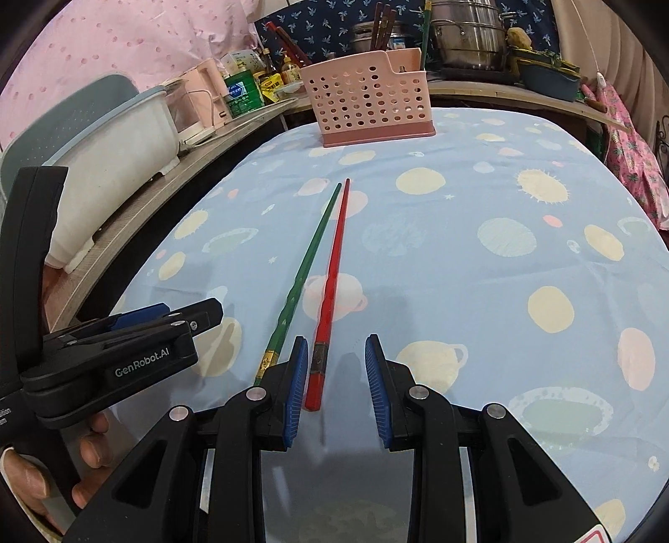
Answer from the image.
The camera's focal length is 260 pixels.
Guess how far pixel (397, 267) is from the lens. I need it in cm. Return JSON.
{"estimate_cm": 17.5}
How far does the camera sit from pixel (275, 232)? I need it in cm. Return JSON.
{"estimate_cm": 24.7}
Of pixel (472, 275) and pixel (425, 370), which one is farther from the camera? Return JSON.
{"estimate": "pixel (472, 275)"}
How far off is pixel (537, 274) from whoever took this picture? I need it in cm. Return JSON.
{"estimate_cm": 13.6}
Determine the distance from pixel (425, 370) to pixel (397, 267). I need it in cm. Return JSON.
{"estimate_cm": 7.6}
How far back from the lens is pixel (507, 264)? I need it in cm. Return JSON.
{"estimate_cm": 14.9}
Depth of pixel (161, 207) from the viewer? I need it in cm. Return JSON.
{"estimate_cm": 36.1}
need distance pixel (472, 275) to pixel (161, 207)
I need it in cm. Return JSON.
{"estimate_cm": 45.9}
